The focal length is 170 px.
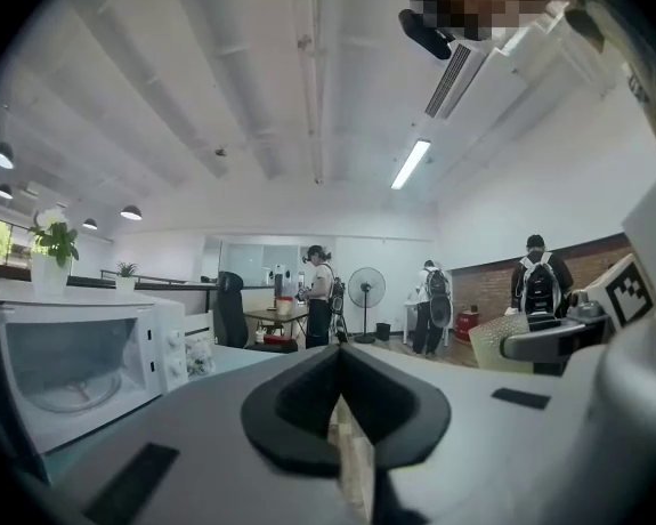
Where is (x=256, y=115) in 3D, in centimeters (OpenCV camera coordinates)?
(-115.8, -228.2, 208.4)

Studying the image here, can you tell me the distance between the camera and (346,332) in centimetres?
185.6

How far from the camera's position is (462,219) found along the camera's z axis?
9.574ft

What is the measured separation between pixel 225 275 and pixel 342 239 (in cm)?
266.1

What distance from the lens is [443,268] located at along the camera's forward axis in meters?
3.521

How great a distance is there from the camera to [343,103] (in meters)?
1.751

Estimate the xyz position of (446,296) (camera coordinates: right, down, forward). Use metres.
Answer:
(1.901, 0.561, 2.408)

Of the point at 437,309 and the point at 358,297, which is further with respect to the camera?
the point at 358,297

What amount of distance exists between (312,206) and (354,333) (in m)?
2.855

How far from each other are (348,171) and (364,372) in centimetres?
376.1

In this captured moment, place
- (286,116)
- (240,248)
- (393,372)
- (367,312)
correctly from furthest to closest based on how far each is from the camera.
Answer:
1. (240,248)
2. (367,312)
3. (286,116)
4. (393,372)

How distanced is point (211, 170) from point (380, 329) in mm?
4972

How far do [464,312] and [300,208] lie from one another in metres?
4.092

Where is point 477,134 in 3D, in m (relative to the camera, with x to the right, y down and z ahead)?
(2.272, -1.956, 1.692)

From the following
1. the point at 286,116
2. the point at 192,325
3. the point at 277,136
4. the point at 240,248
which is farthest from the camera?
the point at 240,248

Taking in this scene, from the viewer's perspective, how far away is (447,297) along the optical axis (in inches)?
94.59

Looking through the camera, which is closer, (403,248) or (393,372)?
(393,372)

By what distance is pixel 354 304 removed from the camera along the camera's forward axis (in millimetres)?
3361

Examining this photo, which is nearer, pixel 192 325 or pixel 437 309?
pixel 192 325

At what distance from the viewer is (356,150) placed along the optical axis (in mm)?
2634

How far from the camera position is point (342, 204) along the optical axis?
364.6 centimetres

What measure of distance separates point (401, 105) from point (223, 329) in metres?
3.172

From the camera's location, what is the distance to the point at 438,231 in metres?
3.539
